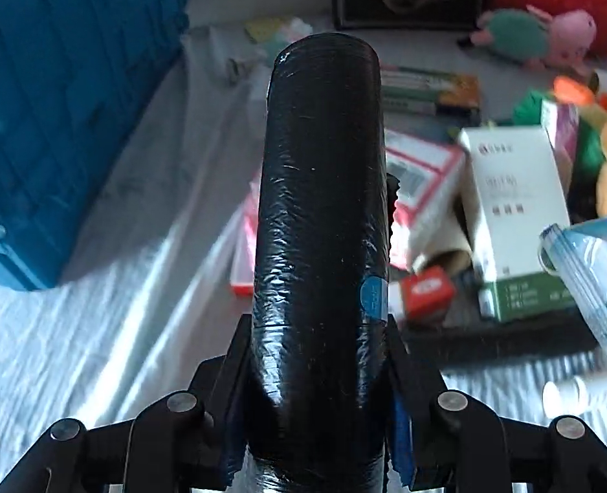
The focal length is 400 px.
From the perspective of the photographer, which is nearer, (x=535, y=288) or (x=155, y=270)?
(x=535, y=288)

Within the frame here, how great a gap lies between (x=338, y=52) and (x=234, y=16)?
75.6 cm

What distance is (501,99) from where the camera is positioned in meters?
0.46

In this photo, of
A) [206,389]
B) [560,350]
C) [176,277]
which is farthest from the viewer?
[176,277]

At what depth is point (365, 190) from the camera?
3.79 inches

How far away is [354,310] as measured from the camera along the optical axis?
8.7 cm

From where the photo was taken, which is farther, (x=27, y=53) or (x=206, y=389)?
(x=27, y=53)

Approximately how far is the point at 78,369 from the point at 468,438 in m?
0.32

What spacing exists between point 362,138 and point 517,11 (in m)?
0.59

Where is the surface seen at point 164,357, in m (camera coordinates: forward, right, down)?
(0.287, -0.107, 0.086)

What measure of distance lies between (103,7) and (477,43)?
0.54 meters

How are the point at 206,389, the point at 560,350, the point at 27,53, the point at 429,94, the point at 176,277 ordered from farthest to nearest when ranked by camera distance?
the point at 429,94
the point at 176,277
the point at 560,350
the point at 27,53
the point at 206,389

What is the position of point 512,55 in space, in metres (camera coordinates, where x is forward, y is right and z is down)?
(0.516, 0.330, -0.297)

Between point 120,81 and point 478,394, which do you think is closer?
point 478,394

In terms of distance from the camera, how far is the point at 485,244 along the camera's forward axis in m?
0.26

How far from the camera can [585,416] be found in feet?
0.71

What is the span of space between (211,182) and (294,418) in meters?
0.35

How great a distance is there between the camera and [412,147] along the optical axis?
0.914ft

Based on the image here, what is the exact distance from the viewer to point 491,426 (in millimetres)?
67

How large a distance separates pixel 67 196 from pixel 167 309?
0.423ft

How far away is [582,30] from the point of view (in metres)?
0.43

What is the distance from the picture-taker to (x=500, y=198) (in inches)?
10.42

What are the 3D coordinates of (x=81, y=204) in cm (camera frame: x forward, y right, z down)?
(33.2, -20.9, -3.6)
